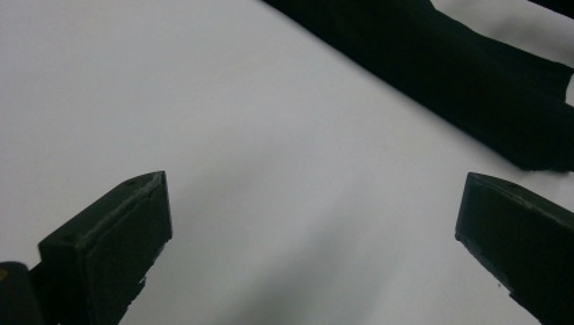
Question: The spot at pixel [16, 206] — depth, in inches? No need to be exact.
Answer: approximately 6 inches

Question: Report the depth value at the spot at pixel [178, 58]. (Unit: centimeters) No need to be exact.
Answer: approximately 24 centimeters

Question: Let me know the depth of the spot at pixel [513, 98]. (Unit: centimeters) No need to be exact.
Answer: approximately 24 centimeters

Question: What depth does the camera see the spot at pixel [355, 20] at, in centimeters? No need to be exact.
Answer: approximately 29 centimeters

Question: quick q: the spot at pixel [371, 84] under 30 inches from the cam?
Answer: yes

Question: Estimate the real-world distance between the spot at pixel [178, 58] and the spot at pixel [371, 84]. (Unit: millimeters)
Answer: approximately 164 millimeters

